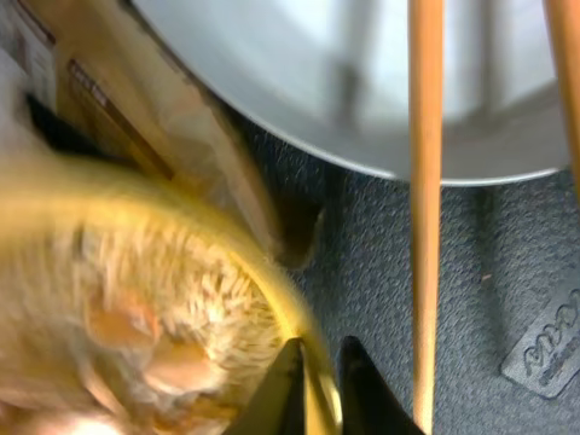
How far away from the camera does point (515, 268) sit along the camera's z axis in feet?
0.40

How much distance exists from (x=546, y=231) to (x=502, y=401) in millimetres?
64

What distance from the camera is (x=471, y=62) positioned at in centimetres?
10.6

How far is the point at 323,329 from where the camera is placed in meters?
0.13

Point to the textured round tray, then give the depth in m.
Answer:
(483, 315), 0.127 m

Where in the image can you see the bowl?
(122, 303)

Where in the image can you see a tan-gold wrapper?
(170,134)

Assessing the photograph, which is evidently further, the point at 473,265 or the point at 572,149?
the point at 473,265

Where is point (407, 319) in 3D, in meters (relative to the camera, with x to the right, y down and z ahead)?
(0.040, 0.034, 0.128)

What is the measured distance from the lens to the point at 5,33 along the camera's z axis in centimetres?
9.4

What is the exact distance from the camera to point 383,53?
0.11 meters

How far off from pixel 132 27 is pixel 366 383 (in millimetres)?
87

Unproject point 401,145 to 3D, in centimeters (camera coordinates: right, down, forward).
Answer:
(3.1, -2.0, 10.6)

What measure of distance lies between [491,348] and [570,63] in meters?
0.09

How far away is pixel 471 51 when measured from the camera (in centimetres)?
10.6

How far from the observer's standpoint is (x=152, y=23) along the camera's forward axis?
0.09 m

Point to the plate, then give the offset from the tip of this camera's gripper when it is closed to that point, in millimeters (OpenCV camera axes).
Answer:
[338, 73], offset (6, -75, 15)

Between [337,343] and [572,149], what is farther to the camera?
[337,343]

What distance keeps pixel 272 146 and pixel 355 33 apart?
39 mm

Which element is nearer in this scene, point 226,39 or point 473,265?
point 226,39

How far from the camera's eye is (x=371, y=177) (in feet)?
0.39
